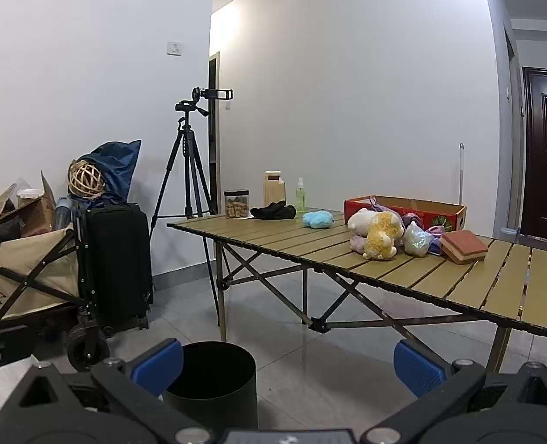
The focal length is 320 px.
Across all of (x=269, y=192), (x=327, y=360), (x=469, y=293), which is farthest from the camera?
(x=269, y=192)

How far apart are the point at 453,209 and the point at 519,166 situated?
10.867 ft

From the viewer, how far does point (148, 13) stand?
1.462 metres

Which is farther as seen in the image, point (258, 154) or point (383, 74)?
point (258, 154)

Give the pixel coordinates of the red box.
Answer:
(404, 211)

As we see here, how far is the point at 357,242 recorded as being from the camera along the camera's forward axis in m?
0.654

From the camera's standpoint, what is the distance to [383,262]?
0.590m

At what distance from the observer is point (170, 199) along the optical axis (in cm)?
173.7

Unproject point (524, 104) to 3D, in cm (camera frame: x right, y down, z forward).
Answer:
(306.9, -161.2, 298.2)

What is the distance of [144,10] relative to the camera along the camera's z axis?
1.442 meters

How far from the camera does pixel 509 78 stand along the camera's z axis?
189.5cm

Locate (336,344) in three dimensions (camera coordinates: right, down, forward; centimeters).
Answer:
(24.1, 46.7, 116.8)

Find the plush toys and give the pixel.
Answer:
(378,232)

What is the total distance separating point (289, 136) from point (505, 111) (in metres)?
1.804

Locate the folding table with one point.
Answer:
(419,273)

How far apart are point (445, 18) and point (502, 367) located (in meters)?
2.091

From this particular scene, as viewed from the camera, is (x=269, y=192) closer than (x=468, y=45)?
Yes

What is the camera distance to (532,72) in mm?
2773

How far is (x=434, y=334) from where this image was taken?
1.184m

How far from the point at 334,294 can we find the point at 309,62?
198.3 centimetres
